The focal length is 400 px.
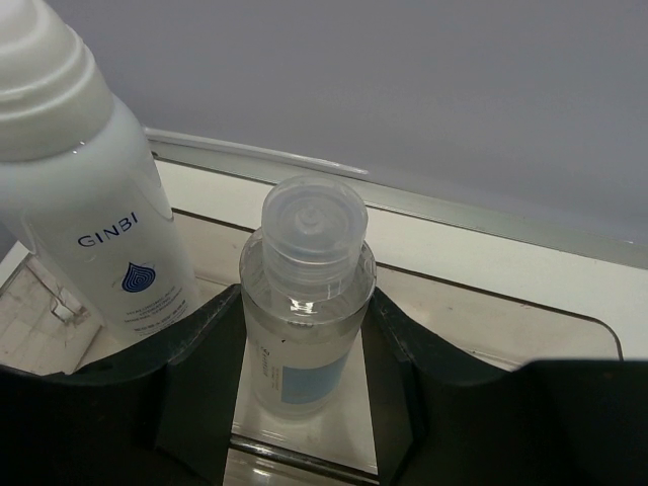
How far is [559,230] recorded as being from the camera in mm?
270

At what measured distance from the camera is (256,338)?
132mm

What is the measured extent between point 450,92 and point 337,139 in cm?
7.8

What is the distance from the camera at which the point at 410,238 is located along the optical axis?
0.248 metres

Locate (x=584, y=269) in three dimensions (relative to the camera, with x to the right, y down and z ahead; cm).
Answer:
(16.5, 1.3, 24.4)

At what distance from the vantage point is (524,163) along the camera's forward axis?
0.817 feet

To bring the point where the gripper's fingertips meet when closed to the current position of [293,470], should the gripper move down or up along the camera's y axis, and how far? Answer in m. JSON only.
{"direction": "down", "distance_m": 0.080}

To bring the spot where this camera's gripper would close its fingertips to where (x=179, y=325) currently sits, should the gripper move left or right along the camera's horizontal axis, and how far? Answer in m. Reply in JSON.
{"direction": "left", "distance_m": 0.031}

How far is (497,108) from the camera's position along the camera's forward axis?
222mm

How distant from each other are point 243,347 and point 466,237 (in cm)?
17.0

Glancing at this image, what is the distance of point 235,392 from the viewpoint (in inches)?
4.97

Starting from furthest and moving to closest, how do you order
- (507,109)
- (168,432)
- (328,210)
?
(507,109) > (328,210) > (168,432)

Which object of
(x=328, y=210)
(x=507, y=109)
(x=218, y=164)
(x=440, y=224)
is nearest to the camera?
(x=328, y=210)

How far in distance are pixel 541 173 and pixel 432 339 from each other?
20.9 cm

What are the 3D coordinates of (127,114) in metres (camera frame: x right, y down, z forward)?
(-0.053, -0.037, 0.108)

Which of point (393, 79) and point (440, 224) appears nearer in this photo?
point (393, 79)

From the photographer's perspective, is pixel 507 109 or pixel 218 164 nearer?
pixel 507 109

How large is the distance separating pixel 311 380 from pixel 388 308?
0.151ft

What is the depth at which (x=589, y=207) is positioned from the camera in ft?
0.871

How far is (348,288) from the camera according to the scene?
0.385 feet

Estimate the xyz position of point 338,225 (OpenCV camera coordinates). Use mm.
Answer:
(5, -6, 106)

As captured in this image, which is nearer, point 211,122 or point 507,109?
point 507,109

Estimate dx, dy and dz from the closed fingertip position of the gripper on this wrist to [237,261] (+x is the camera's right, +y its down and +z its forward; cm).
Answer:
(-4.2, -1.0, 7.8)

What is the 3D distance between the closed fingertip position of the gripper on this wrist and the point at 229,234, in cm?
10.4

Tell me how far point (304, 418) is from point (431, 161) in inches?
7.08

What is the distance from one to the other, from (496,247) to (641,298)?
0.294ft

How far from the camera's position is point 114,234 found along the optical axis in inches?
4.37
